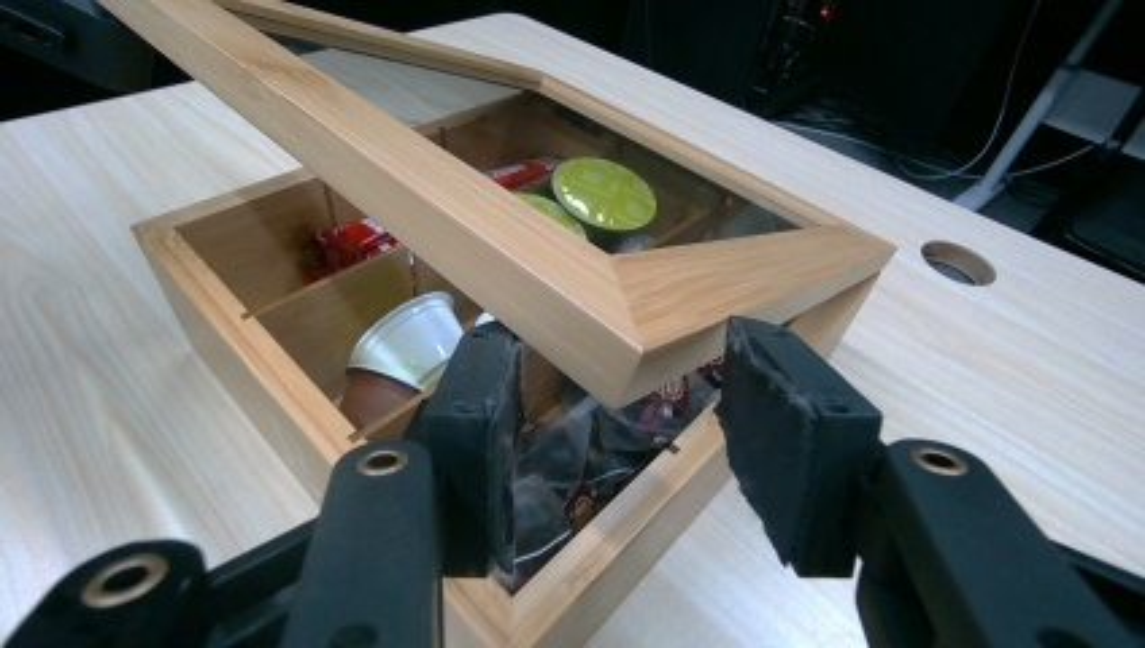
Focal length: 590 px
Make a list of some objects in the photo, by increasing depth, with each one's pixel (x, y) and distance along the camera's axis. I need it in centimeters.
1. wooden box: [406, 144]; 15.5 cm
2. red snack wrapper: [341, 247]; 27.4 cm
3. red snack wrapper: [514, 176]; 31.7 cm

